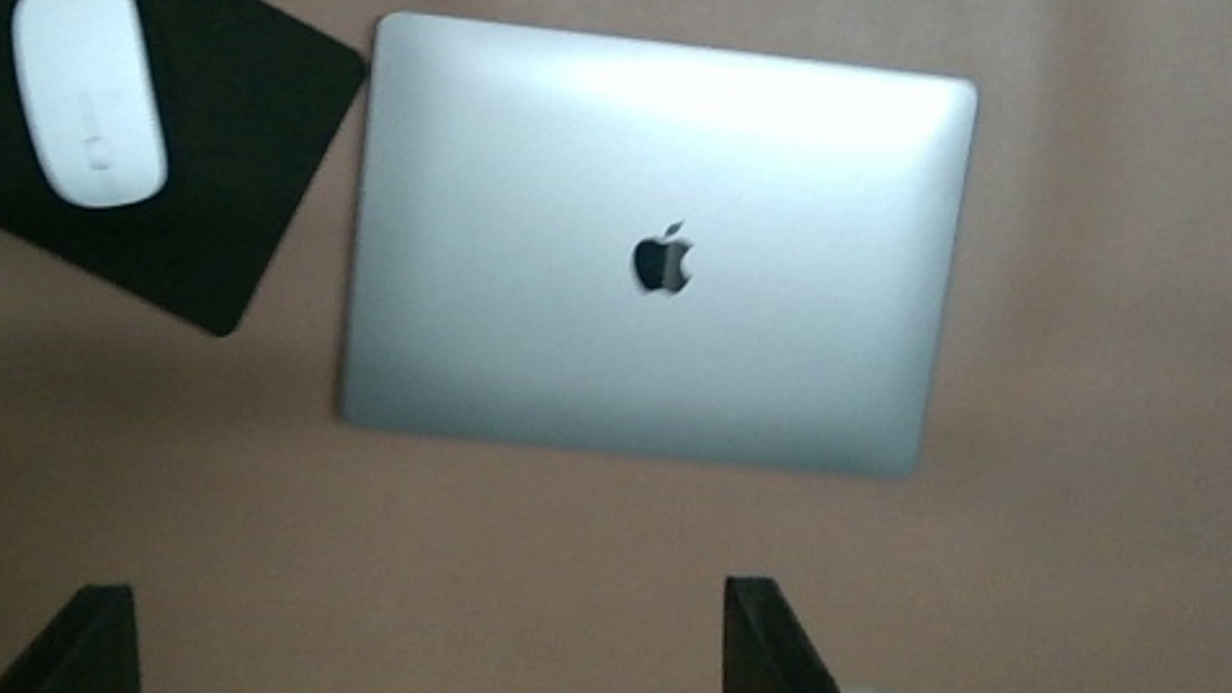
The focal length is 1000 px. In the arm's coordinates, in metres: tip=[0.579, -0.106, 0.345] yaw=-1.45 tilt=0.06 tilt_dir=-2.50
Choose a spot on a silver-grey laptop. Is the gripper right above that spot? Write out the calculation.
Silver-grey laptop: pixel (635, 246)
Going straight down, the gripper lands at: (457, 253)
Gap right in the picture ≈ 0.090 m
Gap up in the picture ≈ 0.001 m
Picture right, in the arm's axes = (cos(yaw), sin(yaw)) = (cos(-1.45), sin(-1.45)) = (0.121, -0.993)
Picture up, in the arm's axes = (-sin(yaw), cos(yaw)) = (0.993, 0.121)
Move = gap right · picture right + gap up · picture up = 0.090 · (0.121, -0.993) + 0.001 · (0.993, 0.121) = (0.012, -0.089) m
Target = tip + move = (0.579, -0.106) + (0.012, -0.089) = (0.591, -0.195) m
Length of the move = √(0.012² + (-0.089)²) = 0.090 m
Lined up (within 0.02 m)? 0.090 ≥ 0.02, so no
